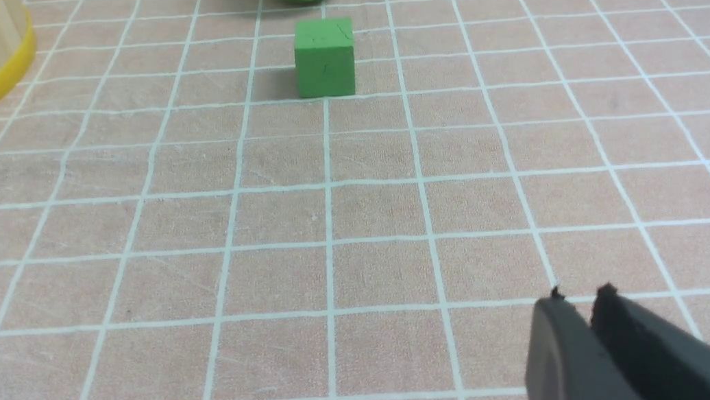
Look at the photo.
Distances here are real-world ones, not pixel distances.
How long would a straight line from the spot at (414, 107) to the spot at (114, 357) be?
Somewhere around 21.2 cm.

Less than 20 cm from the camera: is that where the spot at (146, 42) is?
no

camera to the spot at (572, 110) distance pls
The spot at (572, 110) sits about 35.9 cm away.

